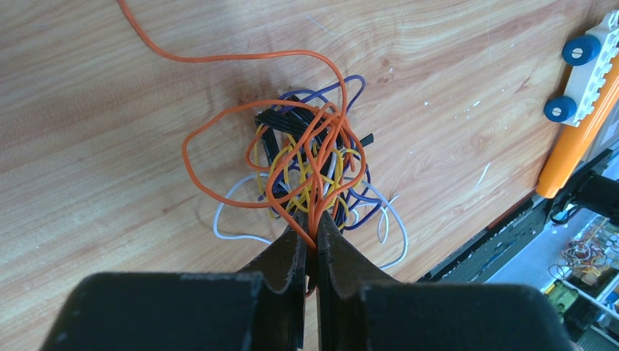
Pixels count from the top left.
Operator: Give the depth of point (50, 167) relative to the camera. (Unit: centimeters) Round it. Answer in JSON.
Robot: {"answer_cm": 13}
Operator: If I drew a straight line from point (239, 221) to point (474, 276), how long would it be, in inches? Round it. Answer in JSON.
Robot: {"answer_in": 17}
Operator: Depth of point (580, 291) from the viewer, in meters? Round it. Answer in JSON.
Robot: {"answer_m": 3.57}
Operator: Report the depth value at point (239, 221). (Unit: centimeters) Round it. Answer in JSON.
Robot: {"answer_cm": 19}
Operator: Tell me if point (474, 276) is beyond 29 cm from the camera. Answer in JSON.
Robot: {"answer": true}
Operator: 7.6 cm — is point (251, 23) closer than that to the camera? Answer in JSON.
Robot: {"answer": false}
